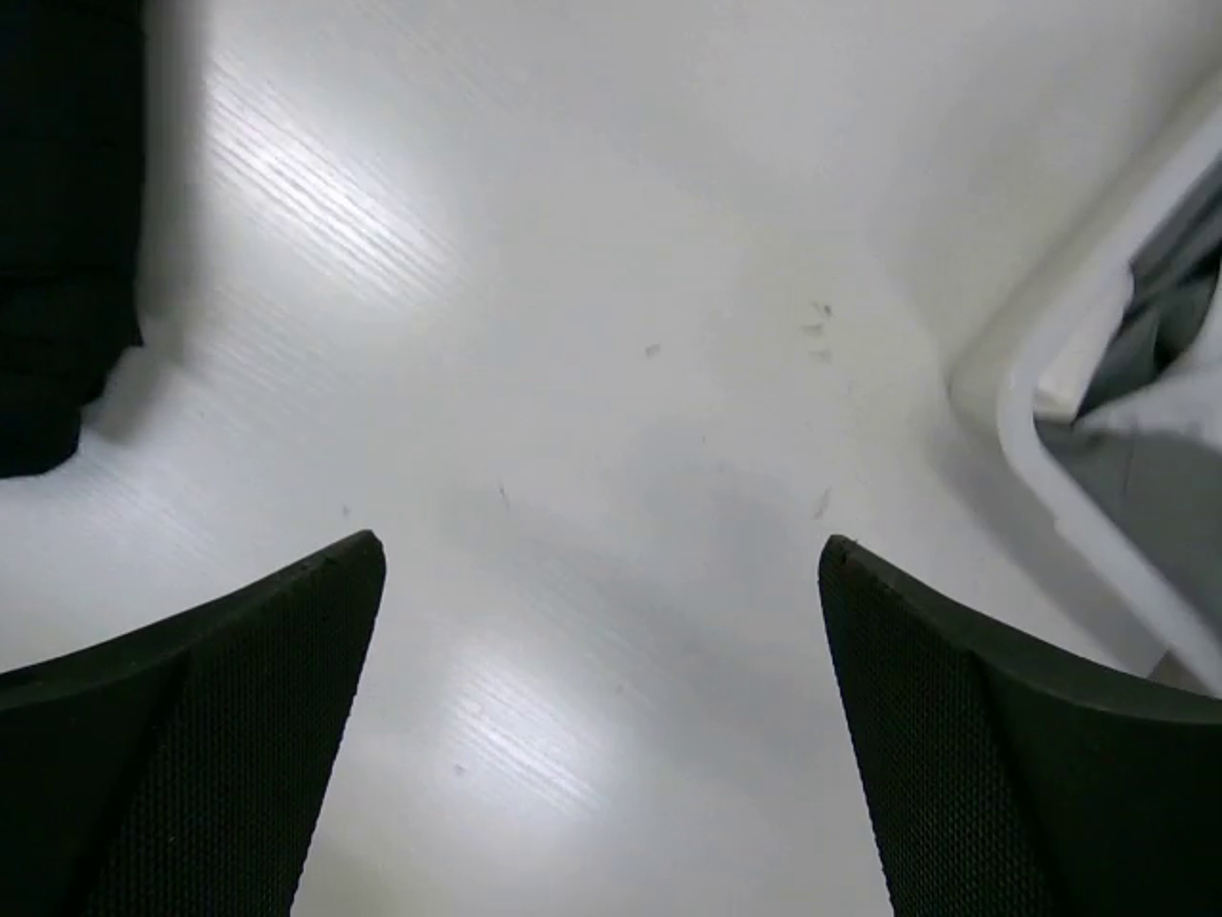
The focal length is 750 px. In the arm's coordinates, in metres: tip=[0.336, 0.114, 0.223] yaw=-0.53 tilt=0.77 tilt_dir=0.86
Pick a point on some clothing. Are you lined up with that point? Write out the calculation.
Clothing: pixel (58, 232)
Spot straight below the gripper: (542, 441)
Gap right in the image ≈ -0.176 m
Gap up in the image ≈ 0.085 m
Image right, in the arm's axes = (cos(yaw), sin(yaw)) = (cos(-0.53), sin(-0.53)) = (0.863, -0.506)
Image up, in the arm's axes = (-sin(yaw), cos(yaw)) = (0.506, 0.863)
Move = gap right × image right + gap up × image up = -0.176 × (0.863, -0.506) + 0.085 × (0.506, 0.863) = (-0.109, 0.162) m
Target = tip + move = (0.336, 0.114) + (-0.109, 0.162) = (0.227, 0.276) m
Distance to move = √((-0.109)² + 0.162²) = 0.195 m
Lined up (within 0.02 m)? 0.195 ≥ 0.02, so no
